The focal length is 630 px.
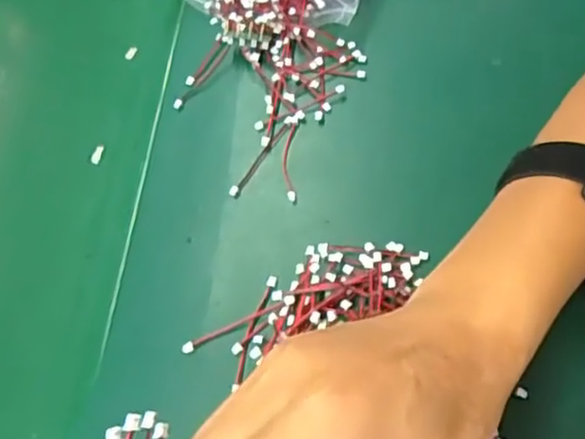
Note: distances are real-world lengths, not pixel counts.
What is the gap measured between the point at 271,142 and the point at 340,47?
8.1 cm

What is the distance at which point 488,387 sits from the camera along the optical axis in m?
0.222

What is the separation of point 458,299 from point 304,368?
2.74 inches

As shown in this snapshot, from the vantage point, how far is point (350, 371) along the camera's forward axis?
8.03 inches

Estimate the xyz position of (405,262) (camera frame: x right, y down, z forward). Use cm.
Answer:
(6.1, 2.2, 33.3)

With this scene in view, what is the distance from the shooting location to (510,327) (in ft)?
0.753

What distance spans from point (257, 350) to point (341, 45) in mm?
195

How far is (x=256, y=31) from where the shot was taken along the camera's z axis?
0.417 metres

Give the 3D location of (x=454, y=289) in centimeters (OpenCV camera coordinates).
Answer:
(6.5, 2.7, 24.9)

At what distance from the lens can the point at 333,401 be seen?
0.642ft

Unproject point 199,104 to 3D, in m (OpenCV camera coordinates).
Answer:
(-0.055, -0.074, 0.408)

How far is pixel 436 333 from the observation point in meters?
0.231

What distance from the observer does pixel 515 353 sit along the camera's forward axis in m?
0.228

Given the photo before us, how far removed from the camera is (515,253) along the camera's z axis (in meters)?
0.246

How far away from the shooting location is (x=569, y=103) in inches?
11.88
